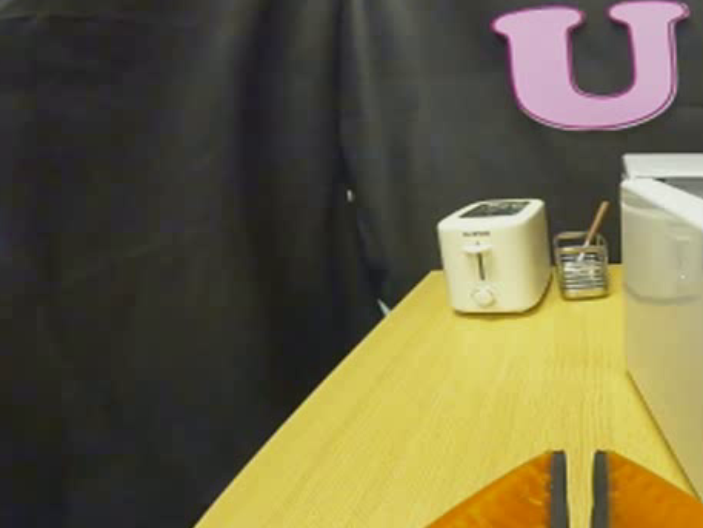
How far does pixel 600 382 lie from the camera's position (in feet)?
1.39

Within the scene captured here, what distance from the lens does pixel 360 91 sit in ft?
2.84

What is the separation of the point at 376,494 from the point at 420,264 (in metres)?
0.65

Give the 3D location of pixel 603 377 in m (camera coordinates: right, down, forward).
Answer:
(0.244, 0.132, 0.429)

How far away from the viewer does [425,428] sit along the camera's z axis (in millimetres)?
431

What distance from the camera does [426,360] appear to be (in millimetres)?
571

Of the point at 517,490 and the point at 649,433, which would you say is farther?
the point at 649,433

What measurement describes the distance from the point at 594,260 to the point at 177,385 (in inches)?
25.85

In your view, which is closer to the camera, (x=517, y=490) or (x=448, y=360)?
(x=517, y=490)

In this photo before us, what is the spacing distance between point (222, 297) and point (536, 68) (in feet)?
2.11

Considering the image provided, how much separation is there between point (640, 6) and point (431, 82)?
1.270 feet

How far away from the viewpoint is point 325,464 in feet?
1.36

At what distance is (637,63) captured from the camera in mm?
626

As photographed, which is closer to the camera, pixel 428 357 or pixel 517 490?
pixel 517 490

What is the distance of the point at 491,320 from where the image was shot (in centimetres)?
63.9

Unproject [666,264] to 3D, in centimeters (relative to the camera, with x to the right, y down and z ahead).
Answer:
(19.7, -0.1, 26.3)

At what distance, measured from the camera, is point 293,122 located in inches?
32.65

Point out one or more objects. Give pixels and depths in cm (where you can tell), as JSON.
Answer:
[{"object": "wire holder", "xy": [582, 265]}, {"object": "white toaster", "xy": [496, 256], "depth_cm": 62.2}]
